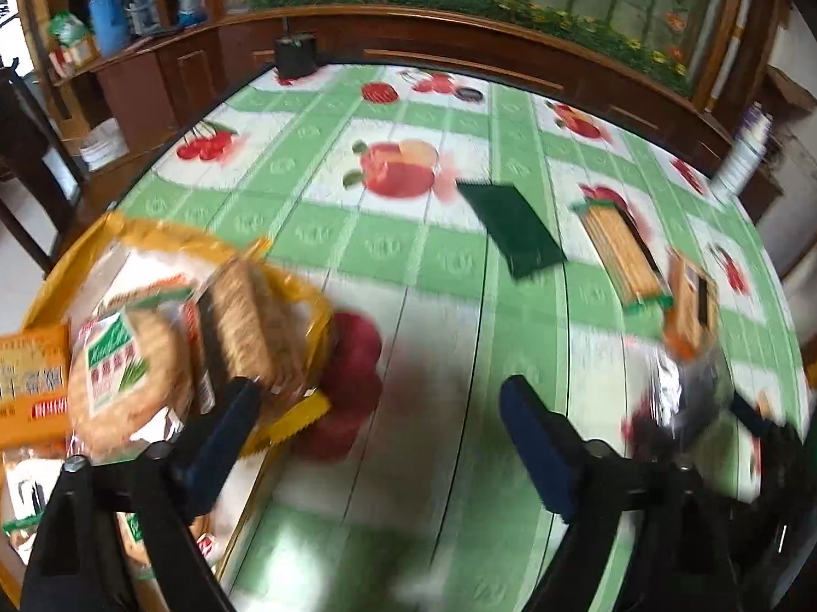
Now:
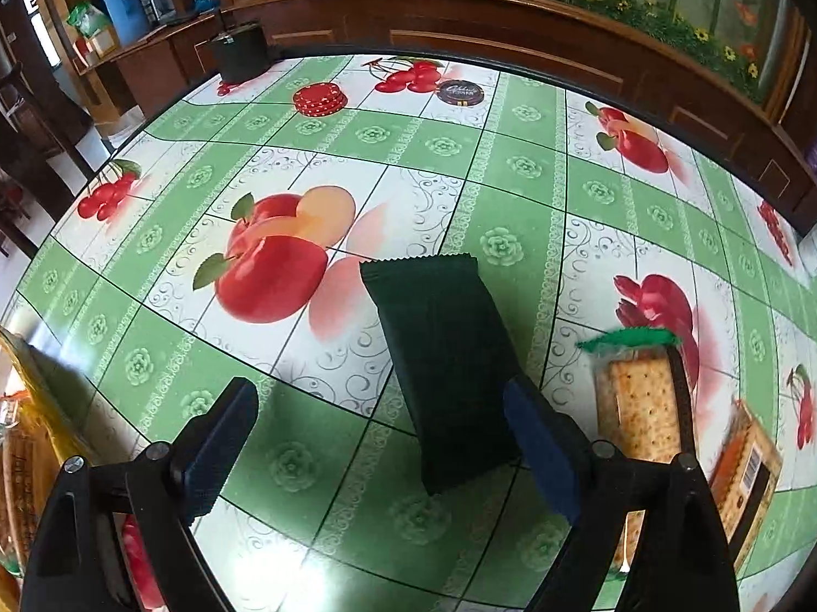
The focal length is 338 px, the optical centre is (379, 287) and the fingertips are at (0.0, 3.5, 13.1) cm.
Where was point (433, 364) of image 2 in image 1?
[508, 219]
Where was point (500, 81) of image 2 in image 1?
[490, 88]
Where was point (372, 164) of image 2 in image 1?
[435, 130]
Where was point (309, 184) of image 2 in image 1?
[400, 138]
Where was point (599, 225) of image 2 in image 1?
[564, 161]
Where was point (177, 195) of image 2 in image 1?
[293, 141]
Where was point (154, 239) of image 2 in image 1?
[289, 165]
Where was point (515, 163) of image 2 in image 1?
[512, 132]
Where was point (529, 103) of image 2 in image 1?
[511, 101]
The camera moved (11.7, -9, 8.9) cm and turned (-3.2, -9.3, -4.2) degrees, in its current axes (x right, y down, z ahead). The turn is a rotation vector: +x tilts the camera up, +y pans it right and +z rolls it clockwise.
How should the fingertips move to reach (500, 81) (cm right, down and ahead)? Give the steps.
Same point in image 1: (490, 88)
Lens distortion: too large to triangulate
Depth by eye: about 23.3 cm
Right of the camera: about 10.2 cm
Down from the camera: about -17.4 cm
Offset = (right, down, depth) - fingertips = (10.2, -17.4, 23.3) - (0.0, 3.5, 13.1) = (10.2, -20.9, 10.2) cm
Is that point where the fingertips would close? no
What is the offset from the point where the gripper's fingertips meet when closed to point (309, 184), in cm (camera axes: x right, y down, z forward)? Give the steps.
Same point in image 1: (400, 138)
Lens distortion: small
Without the rotation = (400, 138) rotated by (3.2, 9.3, 4.2) degrees = (470, 115)
Parallax in x = 470 - 309 = 161 px
Pixels from centre = 470 - 379 = 91 px
Depth = (focal length * move right - pixels from centre * move ahead) / parallax = (338 * 11.7 - 91 * 8.9) / 161 = (3954.6 - 809.9) / 161 = 3144.7 / 161 = 19.5 cm
Right of the camera: about -4.2 cm
Down from the camera: about -6.2 cm
Offset = (right, down, depth) - fingertips = (-4.2, -6.2, 19.5) - (0.0, 3.5, 13.1) = (-4.2, -9.7, 6.4) cm
Is that point where the fingertips would close? no
